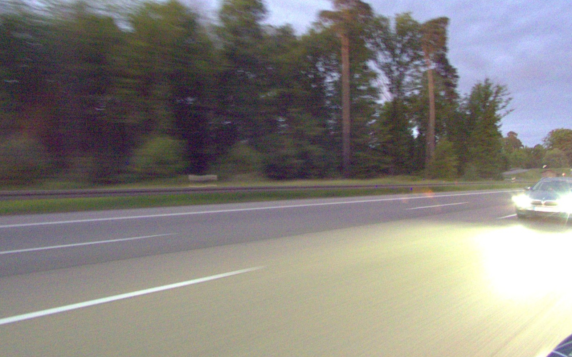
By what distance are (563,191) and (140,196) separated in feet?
54.2

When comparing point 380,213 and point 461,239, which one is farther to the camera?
point 380,213

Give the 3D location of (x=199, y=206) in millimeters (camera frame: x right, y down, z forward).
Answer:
(-3913, 1191, 16195)

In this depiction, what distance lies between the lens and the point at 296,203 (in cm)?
1812

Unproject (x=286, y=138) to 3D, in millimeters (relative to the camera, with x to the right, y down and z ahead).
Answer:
(65, -4364, 40764)

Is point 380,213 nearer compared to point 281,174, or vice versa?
point 380,213

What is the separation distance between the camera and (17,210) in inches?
505

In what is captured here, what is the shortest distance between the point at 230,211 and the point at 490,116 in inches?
3188

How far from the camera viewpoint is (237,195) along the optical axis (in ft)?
64.1

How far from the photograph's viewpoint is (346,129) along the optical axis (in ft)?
172

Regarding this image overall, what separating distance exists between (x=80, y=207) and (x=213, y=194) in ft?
21.2

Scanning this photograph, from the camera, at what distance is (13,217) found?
11.5m

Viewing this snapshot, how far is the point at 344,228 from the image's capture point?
977 centimetres

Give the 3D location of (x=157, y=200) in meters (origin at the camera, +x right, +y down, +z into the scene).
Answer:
(-5.88, 1.00, 16.33)

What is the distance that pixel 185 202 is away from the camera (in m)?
16.6

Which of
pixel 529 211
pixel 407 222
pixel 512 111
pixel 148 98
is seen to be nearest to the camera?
pixel 407 222

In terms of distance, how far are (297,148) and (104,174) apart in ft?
66.7

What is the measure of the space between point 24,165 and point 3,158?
1.52 metres

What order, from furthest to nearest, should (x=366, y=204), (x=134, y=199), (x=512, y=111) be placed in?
(x=512, y=111) → (x=366, y=204) → (x=134, y=199)

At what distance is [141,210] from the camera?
14.2m

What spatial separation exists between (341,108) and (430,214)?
150 ft

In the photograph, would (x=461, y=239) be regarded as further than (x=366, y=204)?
No

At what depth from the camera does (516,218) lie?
1267 cm
